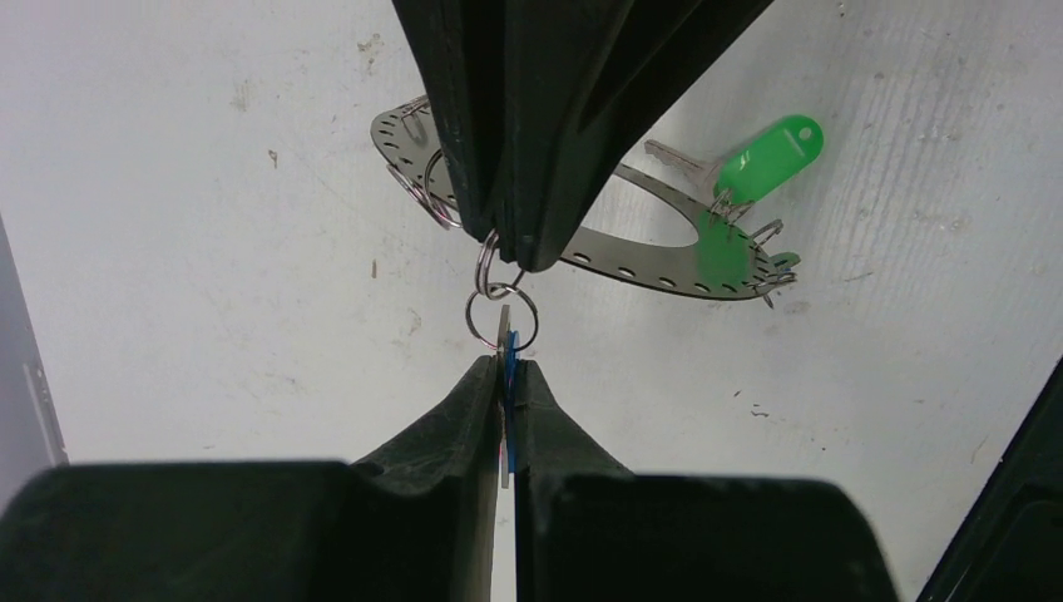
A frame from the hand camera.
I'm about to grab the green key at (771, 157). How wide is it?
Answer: 24 millimeters
